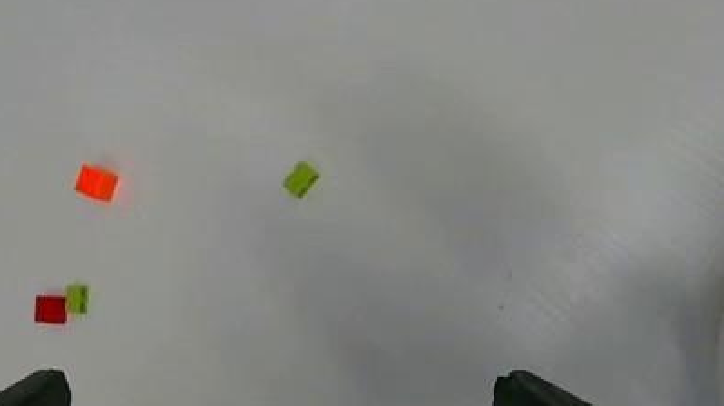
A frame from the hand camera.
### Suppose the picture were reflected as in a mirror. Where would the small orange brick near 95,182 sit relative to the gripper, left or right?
Right

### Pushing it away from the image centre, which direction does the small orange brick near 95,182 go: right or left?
Left

